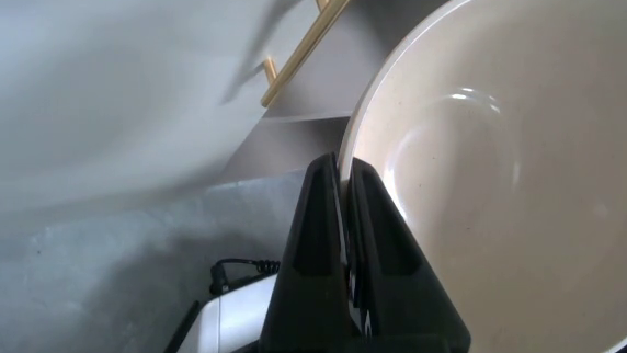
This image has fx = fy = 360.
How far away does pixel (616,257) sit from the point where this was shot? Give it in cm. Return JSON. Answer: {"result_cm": 13.8}
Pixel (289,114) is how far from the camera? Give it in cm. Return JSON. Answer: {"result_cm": 52.0}
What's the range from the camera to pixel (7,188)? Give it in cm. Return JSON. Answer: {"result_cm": 37.0}
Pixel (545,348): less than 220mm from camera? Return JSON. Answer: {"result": true}
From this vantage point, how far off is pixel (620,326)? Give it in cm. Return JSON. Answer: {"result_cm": 12.4}
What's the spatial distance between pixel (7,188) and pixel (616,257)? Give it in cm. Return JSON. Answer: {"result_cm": 49.6}
